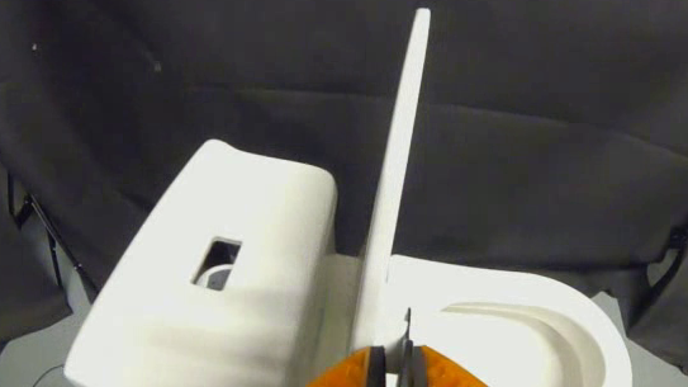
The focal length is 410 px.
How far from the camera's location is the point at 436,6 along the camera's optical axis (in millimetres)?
547

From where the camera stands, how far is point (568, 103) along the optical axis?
64.8 centimetres

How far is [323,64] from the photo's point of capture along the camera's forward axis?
62.4cm

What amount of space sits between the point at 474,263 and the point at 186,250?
30.70 inches

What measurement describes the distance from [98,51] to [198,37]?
0.658ft

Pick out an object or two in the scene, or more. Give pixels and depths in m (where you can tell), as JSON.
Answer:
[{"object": "toilet lid", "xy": [397, 161]}, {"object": "white toilet", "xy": [209, 314], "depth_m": 0.338}, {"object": "bowl", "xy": [551, 345], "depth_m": 0.597}]

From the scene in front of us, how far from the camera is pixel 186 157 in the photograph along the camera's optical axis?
2.507 feet

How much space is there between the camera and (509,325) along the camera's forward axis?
0.609 meters

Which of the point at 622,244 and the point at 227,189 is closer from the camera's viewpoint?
the point at 227,189

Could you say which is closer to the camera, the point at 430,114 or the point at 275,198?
the point at 275,198

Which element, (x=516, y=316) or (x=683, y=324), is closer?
(x=516, y=316)

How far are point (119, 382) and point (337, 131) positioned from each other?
0.566 meters

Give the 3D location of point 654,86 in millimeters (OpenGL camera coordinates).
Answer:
(577, 234, -599)

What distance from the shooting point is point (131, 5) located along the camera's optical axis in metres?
0.540

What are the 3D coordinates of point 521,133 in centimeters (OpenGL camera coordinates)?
(32.1, 12.6, -70.3)

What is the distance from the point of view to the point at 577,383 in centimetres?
52.2

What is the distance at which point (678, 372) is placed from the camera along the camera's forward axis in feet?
2.962

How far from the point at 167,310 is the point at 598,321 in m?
0.608
